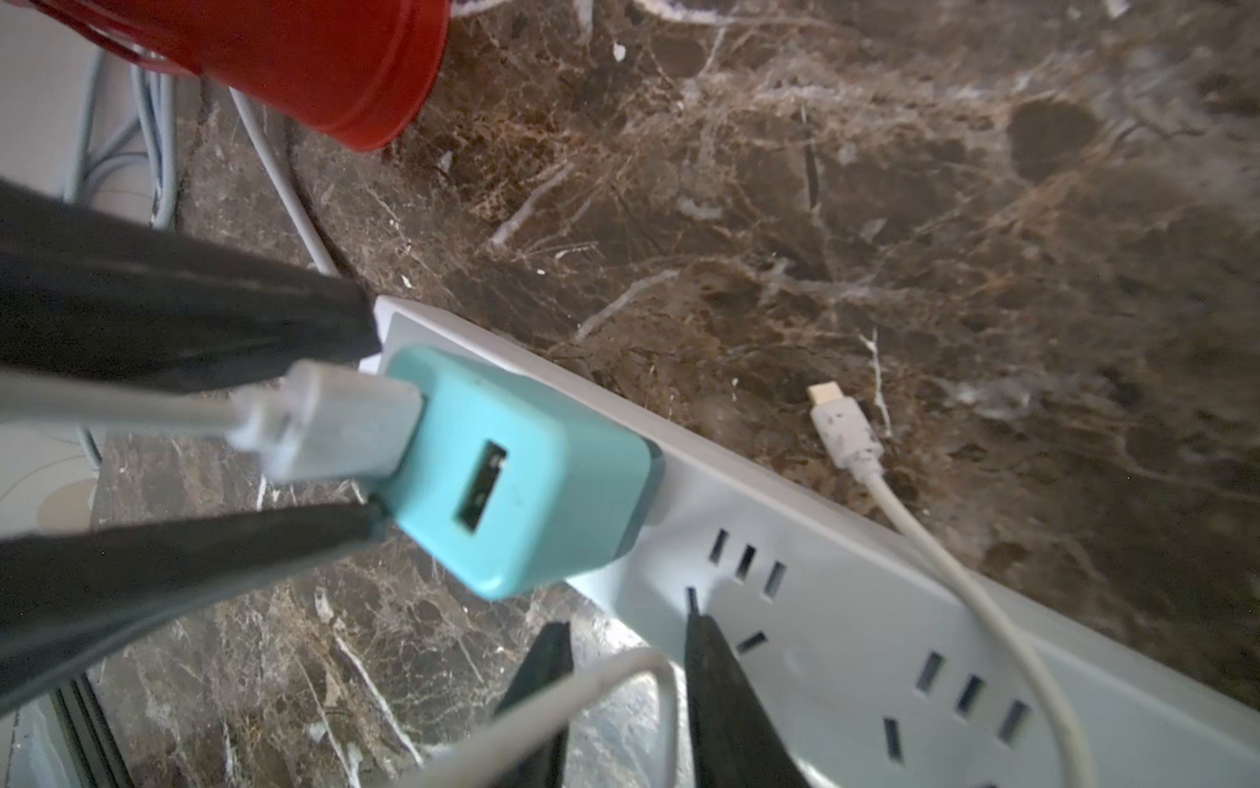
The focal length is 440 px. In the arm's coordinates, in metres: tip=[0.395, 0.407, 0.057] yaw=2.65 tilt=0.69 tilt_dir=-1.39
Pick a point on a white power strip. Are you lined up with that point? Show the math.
White power strip: pixel (852, 613)
Spot straight below the gripper: (650, 624)
Gap right in the image ≈ 0.044 m
Gap up in the image ≈ 0.010 m
Image right, in the arm's axes = (cos(yaw), sin(yaw)) = (cos(2.65), sin(2.65)) = (-0.882, 0.472)
Image up, in the arm's axes = (-sin(yaw), cos(yaw)) = (-0.472, -0.882)
Move = gap right * image right + gap up * image up = 0.044 * (-0.882, 0.472) + 0.010 * (-0.472, -0.882) = (-0.044, 0.012) m
New position = tip + move = (0.395, 0.407) + (-0.044, 0.012) = (0.351, 0.419) m
Distance to move = sqrt((-0.044)^2 + 0.012^2) = 0.046 m
Lined up (within 0.02 m)? 0.046 >= 0.02, so no
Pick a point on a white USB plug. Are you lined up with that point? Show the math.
White USB plug: pixel (340, 422)
Spot straight below the gripper: (650, 624)
Gap right in the image ≈ -0.018 m
Gap up in the image ≈ 0.044 m
Image right, in the arm's axes = (cos(yaw), sin(yaw)) = (cos(2.65), sin(2.65)) = (-0.882, 0.472)
Image up, in the arm's axes = (-sin(yaw), cos(yaw)) = (-0.472, -0.882)
Move = gap right * image right + gap up * image up = -0.018 * (-0.882, 0.472) + 0.044 * (-0.472, -0.882) = (-0.005, -0.047) m
New position = tip + move = (0.395, 0.407) + (-0.005, -0.047) = (0.390, 0.360) m
Distance to move = sqrt((-0.005)^2 + (-0.047)^2) = 0.047 m
Lined up (within 0.02 m)? 0.047 >= 0.02, so no
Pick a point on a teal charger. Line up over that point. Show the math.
Teal charger: pixel (558, 477)
Spot straight below the gripper: (650, 624)
Gap right in the image ≈ 0.004 m
Gap up in the image ≈ 0.036 m
Image right, in the arm's axes = (cos(yaw), sin(yaw)) = (cos(2.65), sin(2.65)) = (-0.882, 0.472)
Image up, in the arm's axes = (-sin(yaw), cos(yaw)) = (-0.472, -0.882)
Move = gap right * image right + gap up * image up = 0.004 * (-0.882, 0.472) + 0.036 * (-0.472, -0.882) = (-0.021, -0.030) m
New position = tip + move = (0.395, 0.407) + (-0.021, -0.030) = (0.374, 0.377) m
Distance to move = sqrt((-0.021)^2 + (-0.030)^2) = 0.037 m
Already lined up (within 0.02 m)? 0.037 >= 0.02, so no
